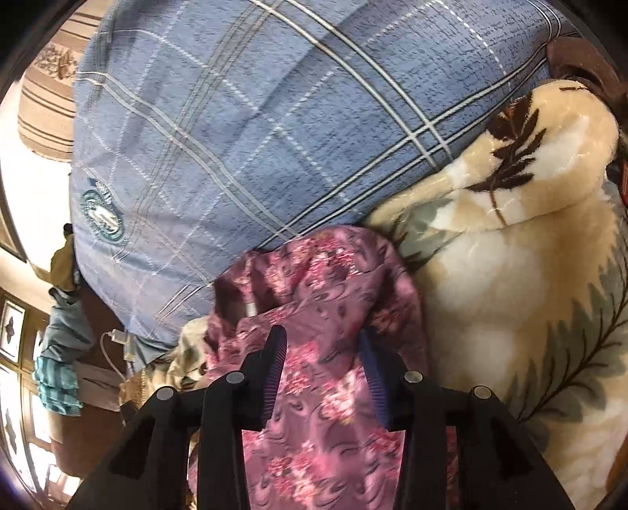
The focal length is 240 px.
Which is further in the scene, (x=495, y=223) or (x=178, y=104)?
(x=178, y=104)

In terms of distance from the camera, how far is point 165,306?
0.412m

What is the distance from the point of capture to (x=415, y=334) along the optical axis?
13.4 cm

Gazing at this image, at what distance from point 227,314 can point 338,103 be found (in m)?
0.246

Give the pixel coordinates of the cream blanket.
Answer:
(530, 294)

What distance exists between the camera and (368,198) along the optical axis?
6.92 inches

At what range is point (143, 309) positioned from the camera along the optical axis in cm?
46.2

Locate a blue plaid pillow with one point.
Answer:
(255, 137)

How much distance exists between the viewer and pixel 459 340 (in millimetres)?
125

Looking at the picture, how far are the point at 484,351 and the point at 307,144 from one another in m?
0.180

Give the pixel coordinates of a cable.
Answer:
(101,344)

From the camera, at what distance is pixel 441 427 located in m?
0.051

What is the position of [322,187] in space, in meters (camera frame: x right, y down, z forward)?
(0.003, -0.063, 0.181)

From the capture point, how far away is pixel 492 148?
0.367ft

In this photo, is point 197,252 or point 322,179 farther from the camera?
point 197,252

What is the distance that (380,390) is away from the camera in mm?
76

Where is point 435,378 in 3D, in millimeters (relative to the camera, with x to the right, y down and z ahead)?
(73, 68, 127)

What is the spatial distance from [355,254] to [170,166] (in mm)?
205

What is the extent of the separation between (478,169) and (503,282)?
0.073 m
